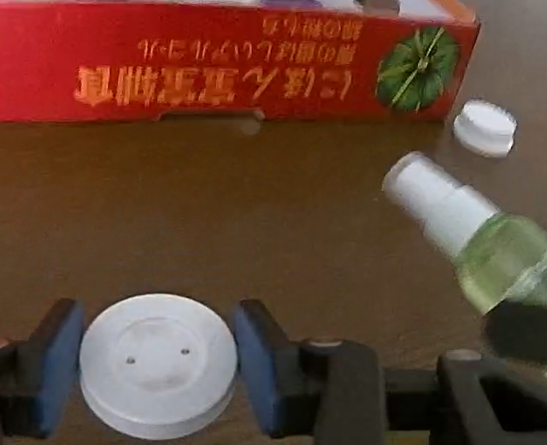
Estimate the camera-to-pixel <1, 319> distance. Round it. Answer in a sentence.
Pixel <1, 319> is at a depth of 21 cm.
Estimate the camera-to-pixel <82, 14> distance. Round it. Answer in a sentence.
Pixel <82, 14> is at a depth of 27 cm.
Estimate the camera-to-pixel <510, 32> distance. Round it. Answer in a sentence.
Pixel <510, 32> is at a depth of 60 cm.
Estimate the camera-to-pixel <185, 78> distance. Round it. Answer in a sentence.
Pixel <185, 78> is at a depth of 32 cm.
